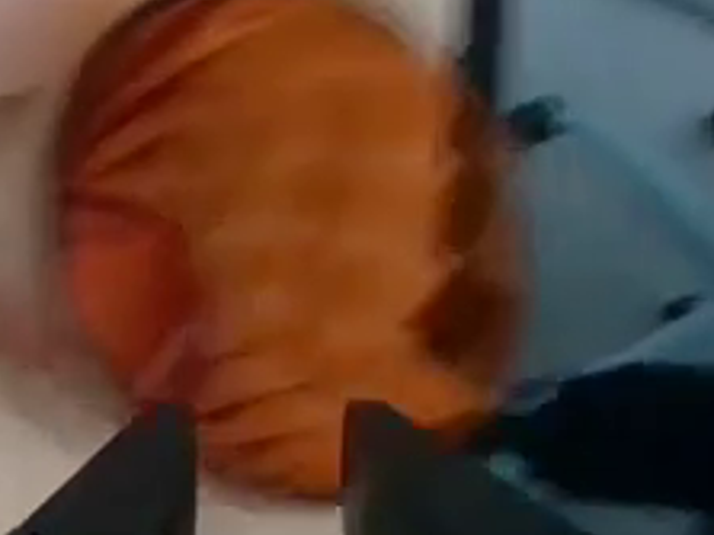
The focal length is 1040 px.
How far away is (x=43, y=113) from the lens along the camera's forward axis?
266mm

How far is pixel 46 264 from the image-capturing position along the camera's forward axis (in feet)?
0.849

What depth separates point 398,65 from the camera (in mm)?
256

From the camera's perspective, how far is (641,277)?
1.585 m

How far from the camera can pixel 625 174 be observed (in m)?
1.613

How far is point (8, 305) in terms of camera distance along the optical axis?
252mm

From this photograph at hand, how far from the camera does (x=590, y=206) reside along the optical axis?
1.564 metres

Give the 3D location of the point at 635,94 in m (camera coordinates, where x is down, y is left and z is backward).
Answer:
(-0.268, -0.423, -1.698)

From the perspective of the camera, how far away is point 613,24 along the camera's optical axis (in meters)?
1.701

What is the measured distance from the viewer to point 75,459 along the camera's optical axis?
0.839 feet

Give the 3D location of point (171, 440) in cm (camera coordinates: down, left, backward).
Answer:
(1.5, 1.7, -9.1)

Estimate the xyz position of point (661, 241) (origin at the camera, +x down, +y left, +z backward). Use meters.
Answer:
(-0.037, -0.439, -1.620)
